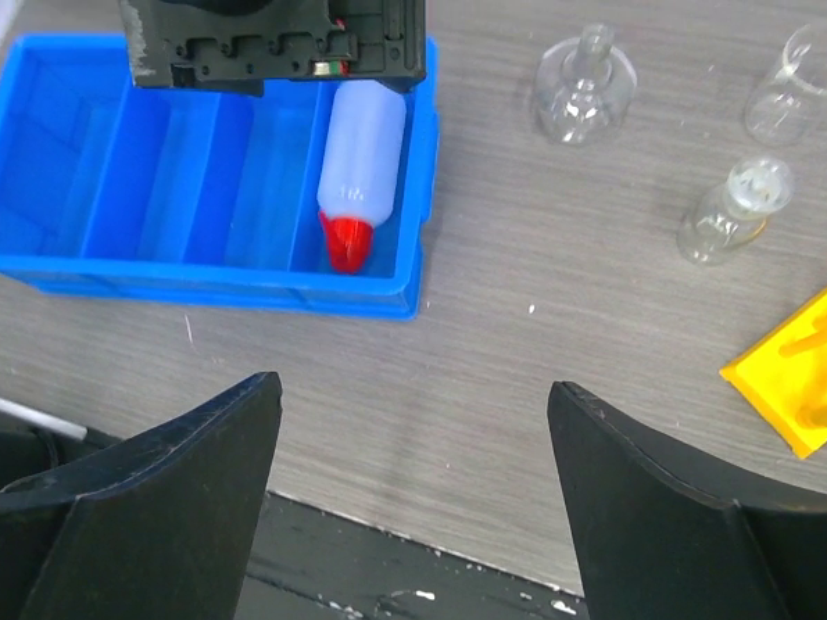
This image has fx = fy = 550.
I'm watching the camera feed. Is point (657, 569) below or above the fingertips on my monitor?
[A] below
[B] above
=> A
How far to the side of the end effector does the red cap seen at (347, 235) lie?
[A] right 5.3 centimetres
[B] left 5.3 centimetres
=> B
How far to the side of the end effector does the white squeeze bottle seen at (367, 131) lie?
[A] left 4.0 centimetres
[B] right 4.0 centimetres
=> A
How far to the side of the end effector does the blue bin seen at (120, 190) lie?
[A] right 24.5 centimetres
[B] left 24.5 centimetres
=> B
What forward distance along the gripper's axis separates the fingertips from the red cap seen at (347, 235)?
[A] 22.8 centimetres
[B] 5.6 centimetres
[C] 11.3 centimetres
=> A
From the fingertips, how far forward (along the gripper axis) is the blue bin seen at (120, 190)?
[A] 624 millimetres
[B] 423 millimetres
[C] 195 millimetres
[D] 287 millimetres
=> D
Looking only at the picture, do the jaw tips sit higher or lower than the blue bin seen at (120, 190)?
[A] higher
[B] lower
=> B
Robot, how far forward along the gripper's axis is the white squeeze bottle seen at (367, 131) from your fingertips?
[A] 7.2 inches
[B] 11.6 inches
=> B
